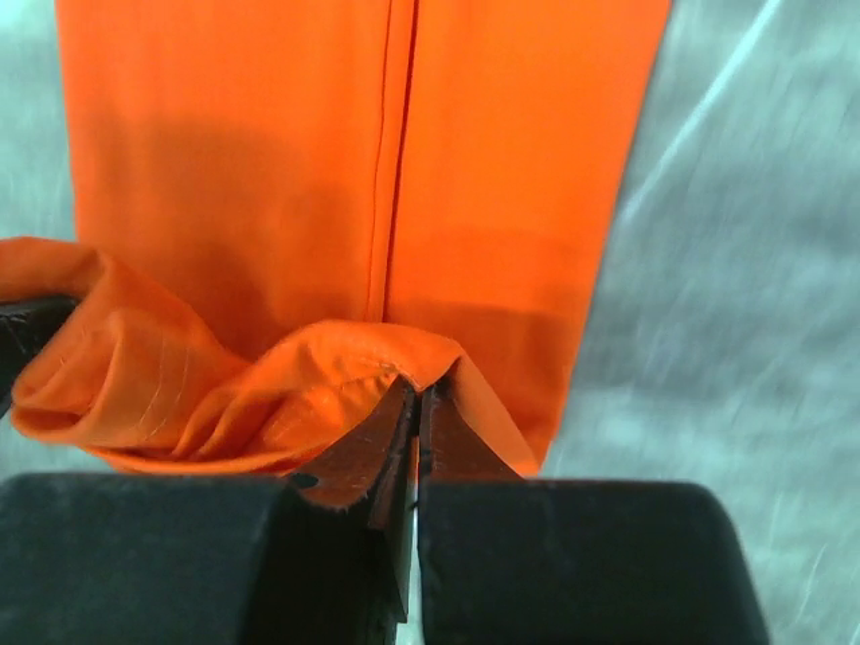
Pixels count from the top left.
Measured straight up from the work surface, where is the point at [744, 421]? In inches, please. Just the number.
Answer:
0
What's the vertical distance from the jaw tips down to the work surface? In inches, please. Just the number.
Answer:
2
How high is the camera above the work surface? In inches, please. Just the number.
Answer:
7
